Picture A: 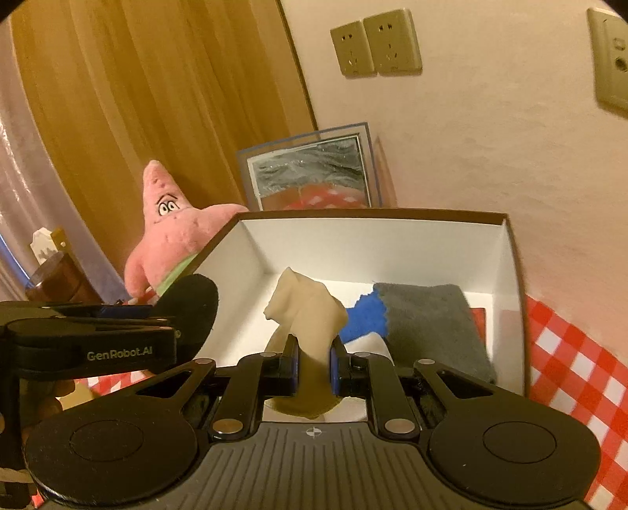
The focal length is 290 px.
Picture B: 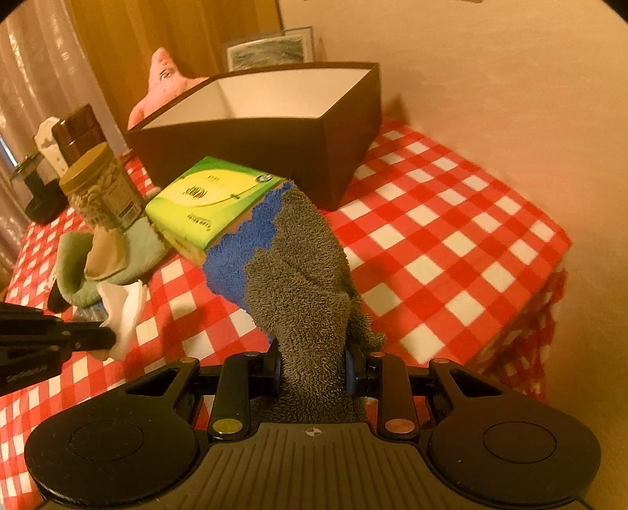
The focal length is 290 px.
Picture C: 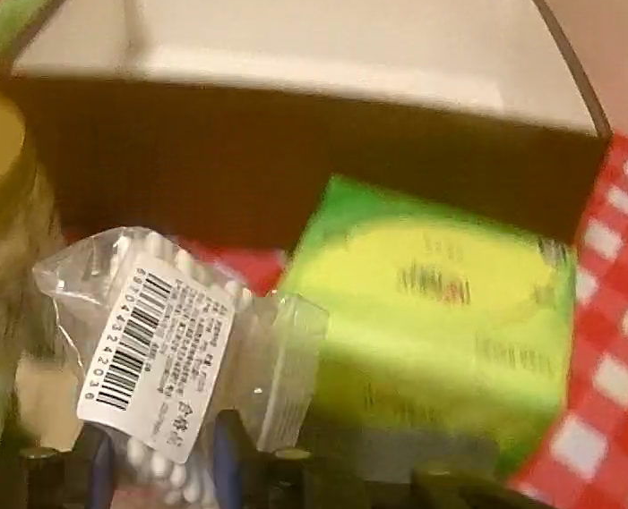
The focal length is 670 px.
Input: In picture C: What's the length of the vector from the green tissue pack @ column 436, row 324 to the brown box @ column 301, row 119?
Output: 127 mm
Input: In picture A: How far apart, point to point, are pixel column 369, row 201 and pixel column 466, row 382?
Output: 403 mm
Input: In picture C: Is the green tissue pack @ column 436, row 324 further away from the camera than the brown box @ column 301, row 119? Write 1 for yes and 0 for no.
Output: 0
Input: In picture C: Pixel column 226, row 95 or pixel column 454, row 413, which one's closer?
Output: pixel column 454, row 413
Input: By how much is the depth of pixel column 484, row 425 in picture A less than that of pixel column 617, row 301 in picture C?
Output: 356 mm
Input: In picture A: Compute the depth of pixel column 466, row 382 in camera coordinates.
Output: 72 mm
